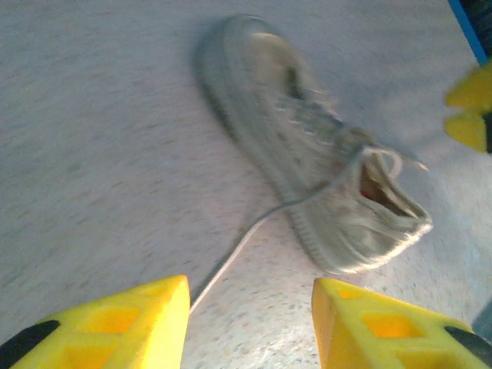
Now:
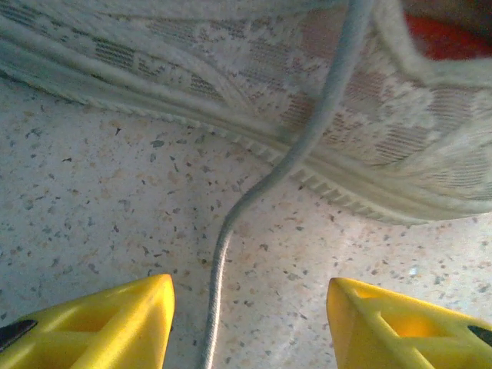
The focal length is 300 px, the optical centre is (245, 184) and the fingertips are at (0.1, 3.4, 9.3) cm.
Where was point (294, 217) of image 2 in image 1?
[280, 240]
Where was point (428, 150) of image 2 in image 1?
[351, 218]
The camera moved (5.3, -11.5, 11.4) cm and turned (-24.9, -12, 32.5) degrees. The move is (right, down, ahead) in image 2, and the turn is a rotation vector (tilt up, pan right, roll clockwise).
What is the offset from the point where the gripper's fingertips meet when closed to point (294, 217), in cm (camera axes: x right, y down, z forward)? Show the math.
Match in image 1: (280, 240)
Lens distortion: small
Corrected for the turn = (280, 240) rotated by (24.9, 12, -32.5) degrees = (335, 64)
Parallax in y = 64 - 217 = -153 px
Pixels from centre = 64 - 184 = -120 px
Depth = (focal length · move down - pixels from centre · move ahead) / parallax = (300 · (-11.5) - (-120) · 11.4) / (-153) = (-3450 - (-1368)) / (-153) = -2082 / (-153) = 13.6 cm
Right of the camera = (x - centre x) · depth / focal length = (294 - 245) · 13.6 / 300 = 2.2 cm
Down from the camera = (y - centre y) · depth / focal length = (217 - 184) · 13.6 / 300 = 1.5 cm
From the fingertips = (right, down, depth) - fingertips = (2.2, 1.5, 13.6) - (0.1, 3.4, 9.3) = (2.1, -1.9, 4.3) cm
Between the fingers? no
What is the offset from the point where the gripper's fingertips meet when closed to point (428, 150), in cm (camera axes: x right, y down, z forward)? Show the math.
Match in image 1: (351, 218)
Lens distortion: small
Corrected for the turn = (351, 218) rotated by (24.9, 12, -32.5) degrees = (402, -12)
Parallax in y = -12 - 150 = -162 px
Pixels from centre = -12 - 184 = -196 px
Depth = (focal length · move down - pixels from centre · move ahead) / parallax = (300 · (-11.5) - (-196) · 11.4) / (-162) = (-3450 - (-2234.4)) / (-162) = -1215.6 / (-162) = 7.5 cm
Right of the camera = (x - centre x) · depth / focal length = (428 - 245) · 7.5 / 300 = 4.6 cm
Down from the camera = (y - centre y) · depth / focal length = (150 - 184) · 7.5 / 300 = -0.8 cm
From the fingertips = (right, down, depth) - fingertips = (4.6, -0.8, 7.5) - (0.1, 3.4, 9.3) = (4.5, -4.2, -1.8) cm
Between the fingers? no
